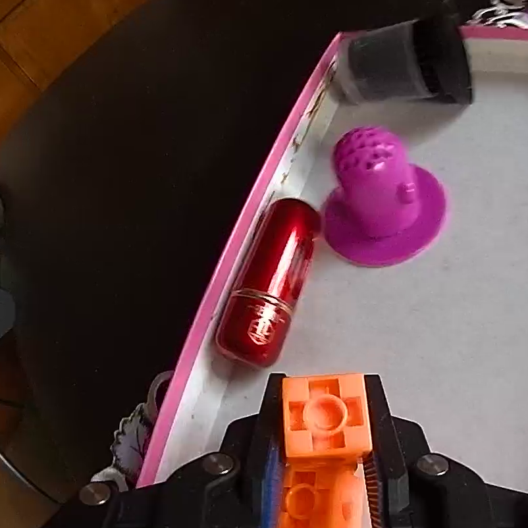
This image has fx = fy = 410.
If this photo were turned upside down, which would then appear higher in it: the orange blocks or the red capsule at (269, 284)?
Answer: The orange blocks.
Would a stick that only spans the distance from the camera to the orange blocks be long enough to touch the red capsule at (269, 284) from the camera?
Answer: No.
